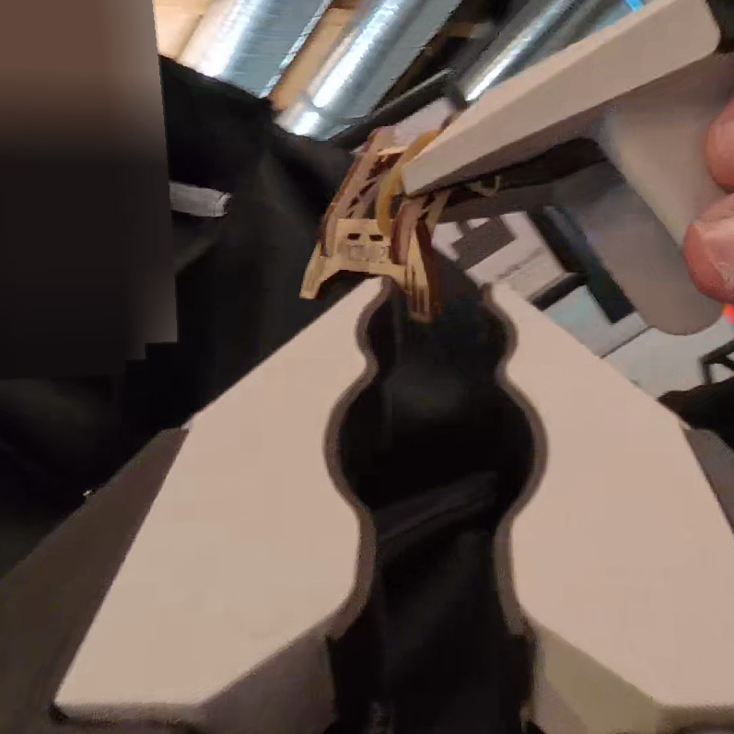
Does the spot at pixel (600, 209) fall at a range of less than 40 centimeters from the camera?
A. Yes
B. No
A. Yes
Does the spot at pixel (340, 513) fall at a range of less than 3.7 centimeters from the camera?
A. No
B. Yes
A. No
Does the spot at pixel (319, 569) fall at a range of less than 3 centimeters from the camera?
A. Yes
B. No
B. No
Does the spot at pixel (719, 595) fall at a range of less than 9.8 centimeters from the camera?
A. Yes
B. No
A. Yes
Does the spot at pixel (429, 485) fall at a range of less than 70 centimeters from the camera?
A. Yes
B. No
A. Yes
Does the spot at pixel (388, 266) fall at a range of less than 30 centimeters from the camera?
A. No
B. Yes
B. Yes
